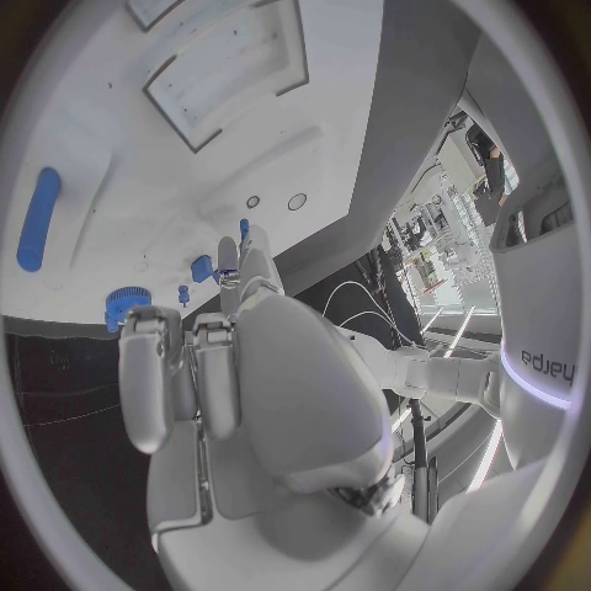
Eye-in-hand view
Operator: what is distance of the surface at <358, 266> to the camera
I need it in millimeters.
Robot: 745 mm.
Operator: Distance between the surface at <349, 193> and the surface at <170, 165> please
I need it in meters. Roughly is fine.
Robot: 0.21 m.
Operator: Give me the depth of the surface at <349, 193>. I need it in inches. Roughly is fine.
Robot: 8 in.
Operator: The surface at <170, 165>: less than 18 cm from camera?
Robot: Yes.
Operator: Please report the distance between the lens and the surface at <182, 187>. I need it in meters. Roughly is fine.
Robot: 0.10 m.
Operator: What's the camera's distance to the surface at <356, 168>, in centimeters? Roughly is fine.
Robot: 17 cm.
